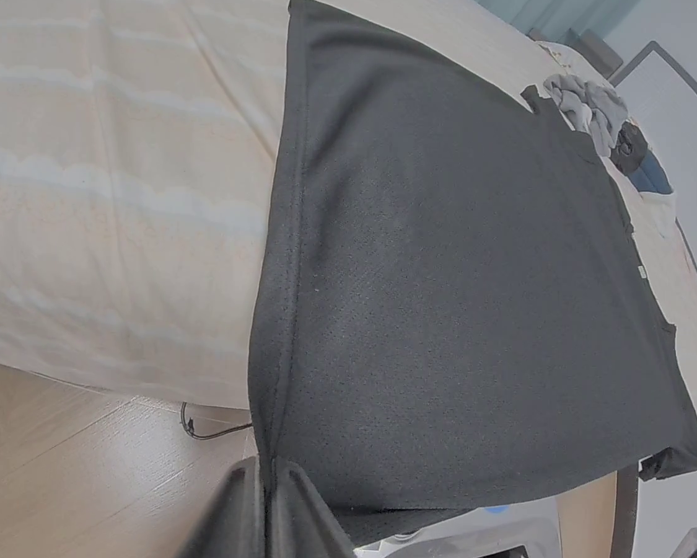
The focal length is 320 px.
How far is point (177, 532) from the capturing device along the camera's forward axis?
1.195ft

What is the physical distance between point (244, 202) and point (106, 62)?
148 mm

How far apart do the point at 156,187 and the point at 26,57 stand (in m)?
0.164

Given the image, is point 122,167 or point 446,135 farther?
point 446,135

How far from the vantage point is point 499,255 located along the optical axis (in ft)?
0.739

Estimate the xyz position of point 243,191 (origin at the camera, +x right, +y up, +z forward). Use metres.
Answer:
(-0.052, 0.046, 0.157)

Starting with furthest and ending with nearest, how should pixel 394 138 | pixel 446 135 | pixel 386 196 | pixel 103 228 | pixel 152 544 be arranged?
pixel 152 544 > pixel 446 135 > pixel 394 138 > pixel 386 196 > pixel 103 228

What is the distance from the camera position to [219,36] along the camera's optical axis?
0.211 meters

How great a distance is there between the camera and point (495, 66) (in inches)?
20.10

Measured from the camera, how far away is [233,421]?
48.7 centimetres

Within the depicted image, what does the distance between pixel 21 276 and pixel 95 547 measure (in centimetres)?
49.3

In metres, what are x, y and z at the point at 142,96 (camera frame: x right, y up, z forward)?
(-0.116, 0.114, 0.153)

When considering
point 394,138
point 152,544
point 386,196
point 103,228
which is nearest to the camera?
point 103,228

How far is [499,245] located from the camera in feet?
0.751

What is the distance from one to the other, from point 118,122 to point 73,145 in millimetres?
28

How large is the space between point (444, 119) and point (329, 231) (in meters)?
0.173

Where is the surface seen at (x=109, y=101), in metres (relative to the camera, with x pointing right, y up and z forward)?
(-0.131, 0.108, 0.140)

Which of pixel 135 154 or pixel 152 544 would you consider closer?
pixel 135 154

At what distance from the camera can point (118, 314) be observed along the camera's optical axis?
0.131 meters

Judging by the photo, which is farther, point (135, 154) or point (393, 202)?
point (393, 202)

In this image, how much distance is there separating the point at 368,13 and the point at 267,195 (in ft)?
1.228

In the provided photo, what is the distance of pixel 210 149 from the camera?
0.158 meters

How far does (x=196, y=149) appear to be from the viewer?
6.07 inches
